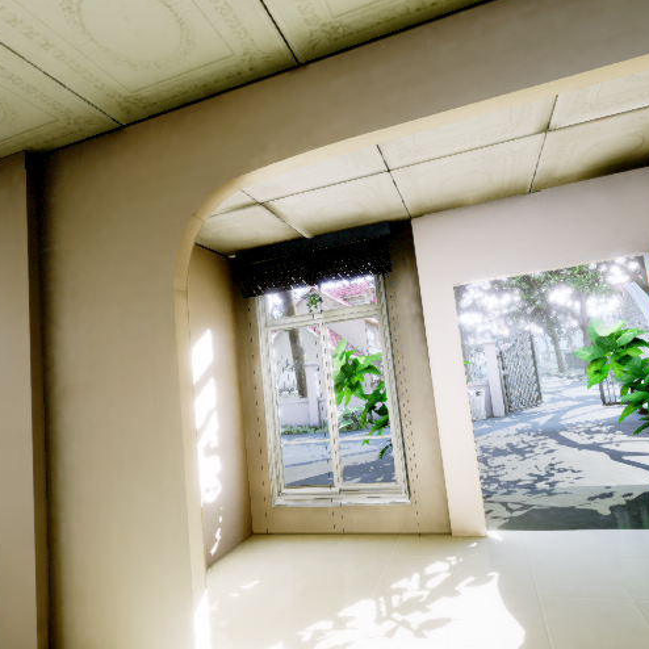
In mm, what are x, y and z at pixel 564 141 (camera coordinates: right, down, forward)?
(1574, -1195, 2688)

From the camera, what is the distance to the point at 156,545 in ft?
6.42

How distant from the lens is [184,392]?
6.63 feet

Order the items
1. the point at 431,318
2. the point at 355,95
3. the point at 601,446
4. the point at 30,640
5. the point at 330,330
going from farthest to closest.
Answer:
the point at 330,330, the point at 601,446, the point at 431,318, the point at 30,640, the point at 355,95

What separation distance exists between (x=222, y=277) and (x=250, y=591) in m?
2.72

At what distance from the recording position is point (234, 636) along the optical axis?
239 centimetres

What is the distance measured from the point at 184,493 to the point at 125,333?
2.72 feet

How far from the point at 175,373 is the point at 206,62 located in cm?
139

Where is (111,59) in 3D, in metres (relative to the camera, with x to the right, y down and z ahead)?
(-0.89, -1.11, 1.84)

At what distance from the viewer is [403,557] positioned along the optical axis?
10.2ft

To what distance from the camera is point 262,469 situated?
403 centimetres

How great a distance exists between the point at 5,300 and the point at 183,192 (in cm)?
117

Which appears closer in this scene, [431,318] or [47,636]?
[47,636]

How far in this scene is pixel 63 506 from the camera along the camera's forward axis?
2172 millimetres

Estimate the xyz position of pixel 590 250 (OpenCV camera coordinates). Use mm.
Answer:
(2126, -588, 3242)

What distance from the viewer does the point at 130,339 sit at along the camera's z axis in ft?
6.96

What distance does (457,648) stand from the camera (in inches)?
79.3

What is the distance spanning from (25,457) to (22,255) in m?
1.05

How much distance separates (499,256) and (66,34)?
10.2ft

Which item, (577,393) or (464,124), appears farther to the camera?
(577,393)

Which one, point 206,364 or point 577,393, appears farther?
point 577,393

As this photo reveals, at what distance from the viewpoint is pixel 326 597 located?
269cm

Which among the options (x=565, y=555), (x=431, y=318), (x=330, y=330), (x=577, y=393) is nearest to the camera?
(x=565, y=555)
